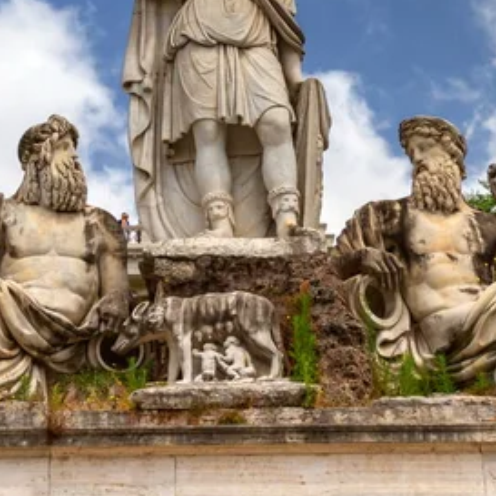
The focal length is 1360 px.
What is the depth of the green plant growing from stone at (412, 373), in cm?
842.2
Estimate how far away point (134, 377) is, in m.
8.531
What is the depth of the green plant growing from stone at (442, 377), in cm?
853.9
